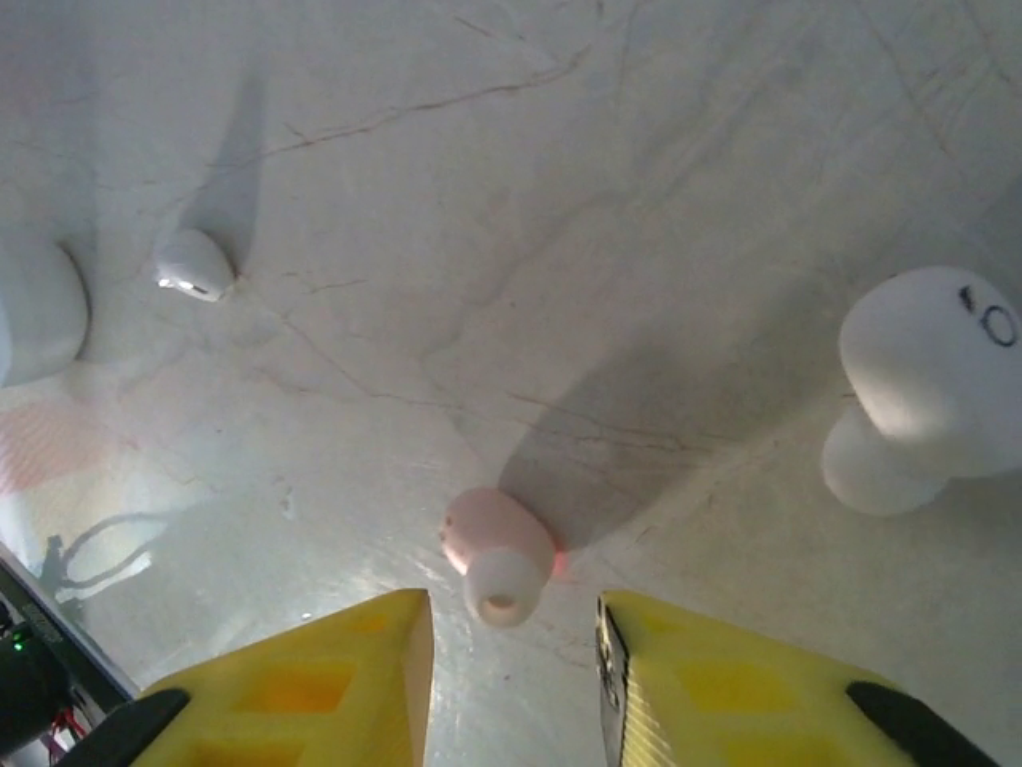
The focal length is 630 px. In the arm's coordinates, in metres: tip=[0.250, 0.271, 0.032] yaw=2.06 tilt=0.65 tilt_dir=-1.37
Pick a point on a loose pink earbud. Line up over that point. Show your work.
Loose pink earbud: pixel (500, 560)
Spot straight below the gripper: (529, 607)
Offset right in the image ≈ -0.006 m
Offset up in the image ≈ 0.006 m
Image right, in the arm's axes = (cos(yaw), sin(yaw)) = (cos(2.06), sin(2.06)) = (-0.470, 0.883)
Image up, in the arm's axes = (-sin(yaw), cos(yaw)) = (-0.883, -0.470)
Move = offset right * image right + offset up * image up = -0.006 * (-0.470, 0.883) + 0.006 * (-0.883, -0.470) = (-0.002, -0.008) m
Goal = tip + move = (0.250, 0.271) + (-0.002, -0.008) = (0.248, 0.263) m
Length of the move = sqrt((-0.002)^2 + (-0.008)^2) = 0.008 m
Lined up before moving (within 0.02 m)? 0.008 < 0.02, so yes
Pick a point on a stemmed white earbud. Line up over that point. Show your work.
Stemmed white earbud: pixel (934, 376)
Spot straight below the gripper: (529, 607)
Offset right in the image ≈ 0.046 m
Offset up in the image ≈ 0.044 m
Image right, in the arm's axes = (cos(yaw), sin(yaw)) = (cos(2.06), sin(2.06)) = (-0.470, 0.883)
Image up, in the arm's axes = (-sin(yaw), cos(yaw)) = (-0.883, -0.470)
Move = offset right * image right + offset up * image up = 0.046 * (-0.470, 0.883) + 0.044 * (-0.883, -0.470) = (-0.060, 0.020) m
Goal = tip + move = (0.250, 0.271) + (-0.060, 0.020) = (0.190, 0.291) m
Length of the move = sqrt((-0.060)^2 + 0.020^2) = 0.063 m
Lined up before moving (within 0.02 m)? 0.063 >= 0.02, so no
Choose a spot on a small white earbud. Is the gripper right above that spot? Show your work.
Small white earbud: pixel (194, 264)
Spot straight below the gripper: (529, 607)
Offset right in the image ≈ -0.097 m
Offset up in the image ≈ 0.048 m
Image right, in the arm's axes = (cos(yaw), sin(yaw)) = (cos(2.06), sin(2.06)) = (-0.470, 0.883)
Image up, in the arm's axes = (-sin(yaw), cos(yaw)) = (-0.883, -0.470)
Move = offset right * image right + offset up * image up = -0.097 * (-0.470, 0.883) + 0.048 * (-0.883, -0.470) = (0.003, -0.108) m
Goal = tip + move = (0.250, 0.271) + (0.003, -0.108) = (0.253, 0.163) m
Length of the move = sqrt(0.003^2 + (-0.108)^2) = 0.108 m
Lined up (within 0.02 m)? 0.108 >= 0.02, so no
